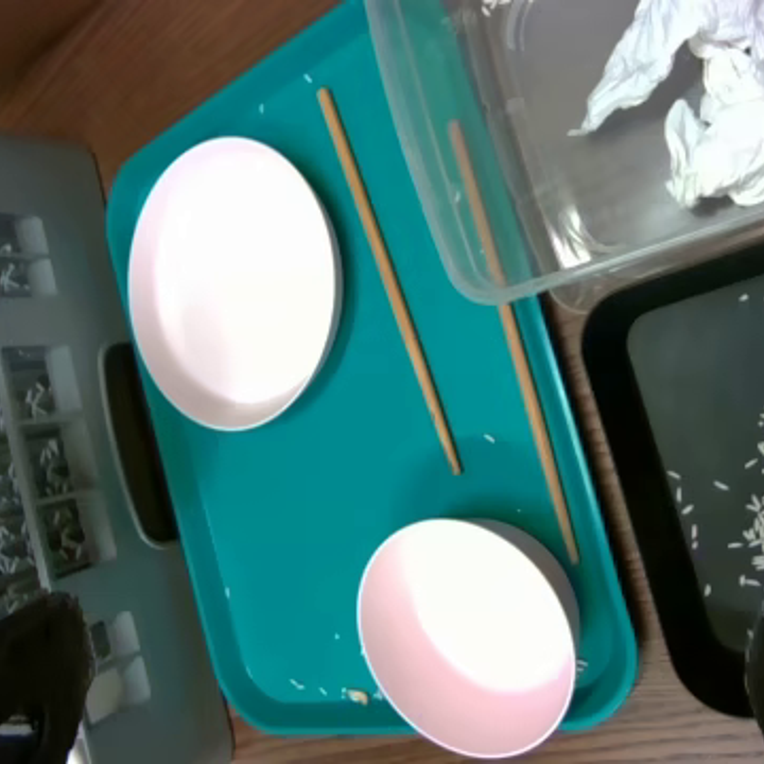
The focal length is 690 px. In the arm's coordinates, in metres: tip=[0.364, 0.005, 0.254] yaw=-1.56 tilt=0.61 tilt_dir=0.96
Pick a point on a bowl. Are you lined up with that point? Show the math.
Bowl: pixel (467, 608)
Spot straight below the gripper: (696, 415)
Gap right in the picture ≈ -0.111 m
Gap up in the picture ≈ -0.114 m
Picture right, in the arm's axes = (cos(yaw), sin(yaw)) = (cos(-1.56), sin(-1.56)) = (0.011, -1.000)
Picture up, in the arm's axes = (-sin(yaw), cos(yaw)) = (1.000, 0.011)
Move = gap right × picture right + gap up × picture up = -0.111 × (0.011, -1.000) + (-0.114) × (1.000, 0.011) = (-0.115, 0.110) m
Target = tip + move = (0.364, 0.005) + (-0.115, 0.110) = (0.249, 0.115) m
Distance to move = √((-0.115)² + 0.110²) = 0.159 m
Lined up (within 0.02 m)? 0.159 ≥ 0.02, so no
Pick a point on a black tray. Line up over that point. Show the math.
Black tray: pixel (688, 370)
Spot straight below the gripper: (696, 415)
Gap right in the picture ≈ -0.005 m
Gap up in the picture ≈ 0.021 m
Picture right, in the arm's axes = (cos(yaw), sin(yaw)) = (cos(-1.56), sin(-1.56)) = (0.011, -1.000)
Picture up, in the arm's axes = (-sin(yaw), cos(yaw)) = (1.000, 0.011)
Move = gap right × picture right + gap up × picture up = -0.005 × (0.011, -1.000) + 0.021 × (1.000, 0.011) = (0.021, 0.005) m
Target = tip + move = (0.364, 0.005) + (0.021, 0.005) = (0.385, 0.010) m
Distance to move = √(0.021² + 0.005²) = 0.022 m
Already lined up (within 0.02 m)? 0.022 ≥ 0.02, so no
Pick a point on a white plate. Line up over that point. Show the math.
White plate: pixel (236, 274)
Spot straight below the gripper: (696, 415)
Gap right in the picture ≈ -0.288 m
Gap up in the picture ≈ 0.071 m
Picture right, in the arm's axes = (cos(yaw), sin(yaw)) = (cos(-1.56), sin(-1.56)) = (0.011, -1.000)
Picture up, in the arm's axes = (-sin(yaw), cos(yaw)) = (1.000, 0.011)
Move = gap right × picture right + gap up × picture up = -0.288 × (0.011, -1.000) + 0.071 × (1.000, 0.011) = (0.068, 0.289) m
Target = tip + move = (0.364, 0.005) + (0.068, 0.289) = (0.432, 0.294) m
Distance to move = √(0.068² + 0.289²) = 0.297 m
Already lined up (within 0.02 m)? 0.297 ≥ 0.02, so no
